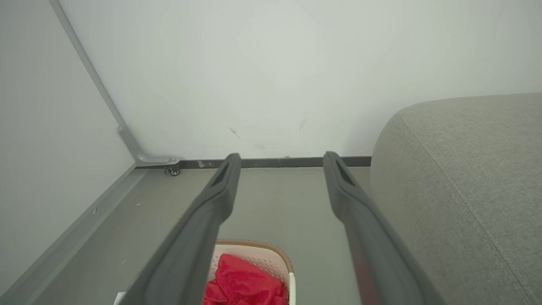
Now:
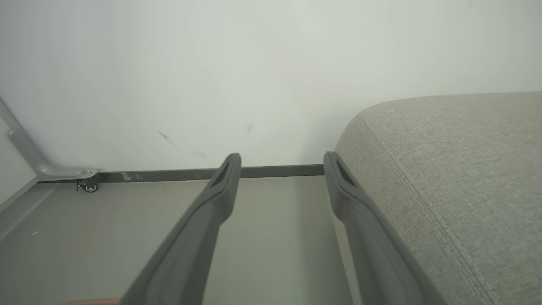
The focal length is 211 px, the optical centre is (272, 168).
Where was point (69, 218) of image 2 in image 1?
[161, 194]
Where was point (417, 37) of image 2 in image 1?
[455, 44]
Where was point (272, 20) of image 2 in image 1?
[327, 38]
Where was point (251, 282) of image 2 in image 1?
[304, 246]
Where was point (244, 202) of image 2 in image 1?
[295, 187]
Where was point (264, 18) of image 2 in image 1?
[320, 36]
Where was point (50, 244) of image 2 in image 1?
[150, 212]
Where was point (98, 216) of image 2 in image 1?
[182, 193]
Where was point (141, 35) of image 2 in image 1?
[224, 54]
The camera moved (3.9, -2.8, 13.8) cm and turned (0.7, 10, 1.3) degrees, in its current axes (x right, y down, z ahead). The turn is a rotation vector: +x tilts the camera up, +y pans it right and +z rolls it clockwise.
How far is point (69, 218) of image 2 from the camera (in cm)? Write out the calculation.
Match in image 1: (161, 194)
Lens distortion: too large to triangulate
Estimated depth ≈ 64.8 cm
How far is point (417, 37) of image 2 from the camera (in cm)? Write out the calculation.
Match in image 1: (455, 44)
Lens distortion: too large to triangulate
Estimated depth ≈ 45.8 cm
